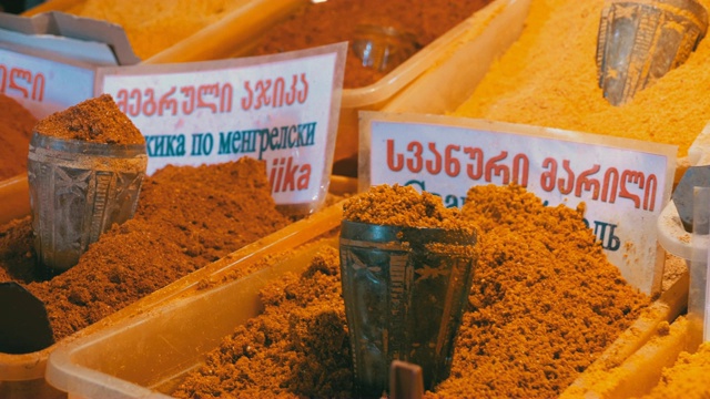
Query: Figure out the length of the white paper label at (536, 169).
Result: 19.6 cm
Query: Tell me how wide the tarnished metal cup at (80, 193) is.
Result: 7.2 cm
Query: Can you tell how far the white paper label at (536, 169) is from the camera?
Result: 86.6 cm
